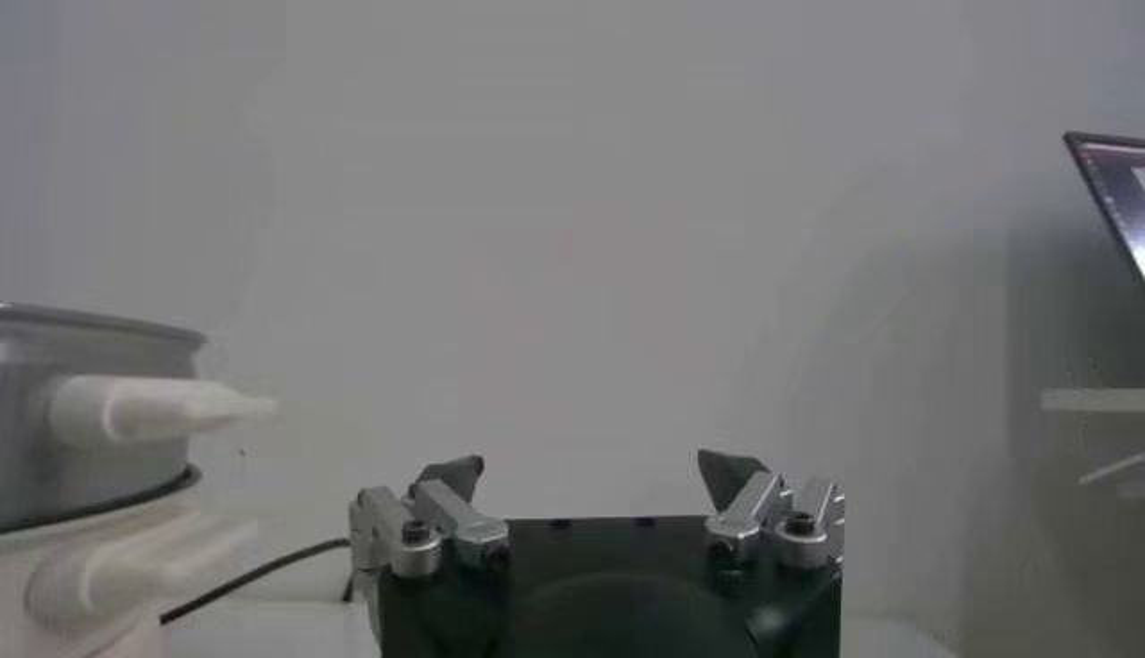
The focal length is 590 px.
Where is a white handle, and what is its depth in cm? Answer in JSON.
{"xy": [110, 410], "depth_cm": 20.2}
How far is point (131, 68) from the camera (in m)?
0.573
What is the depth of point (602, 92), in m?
0.586
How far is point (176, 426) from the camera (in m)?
0.220
